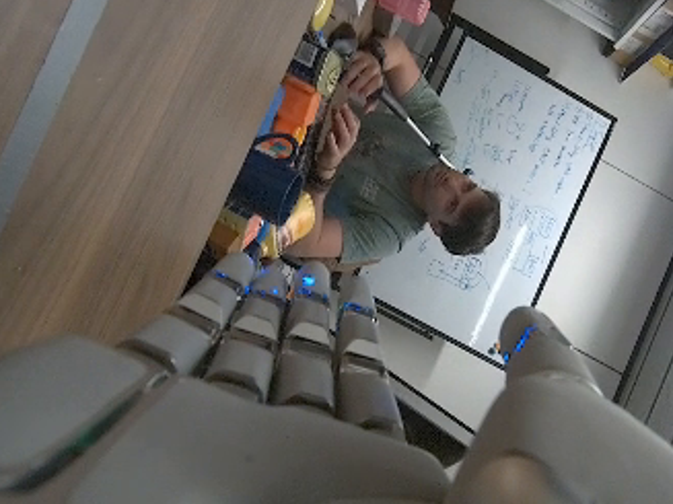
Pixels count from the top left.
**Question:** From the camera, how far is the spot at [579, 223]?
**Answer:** about 7.1 ft

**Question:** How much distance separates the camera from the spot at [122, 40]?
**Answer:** about 0.9 ft

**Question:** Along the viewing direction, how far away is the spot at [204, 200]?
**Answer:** about 1.5 ft

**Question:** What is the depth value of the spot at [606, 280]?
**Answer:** about 7.0 ft

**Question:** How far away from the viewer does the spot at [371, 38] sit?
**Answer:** about 3.8 ft

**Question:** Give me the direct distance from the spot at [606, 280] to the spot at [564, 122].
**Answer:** about 2.5 ft

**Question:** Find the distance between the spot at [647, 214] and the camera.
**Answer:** about 7.0 ft

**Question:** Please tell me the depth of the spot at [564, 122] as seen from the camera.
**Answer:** about 6.4 ft

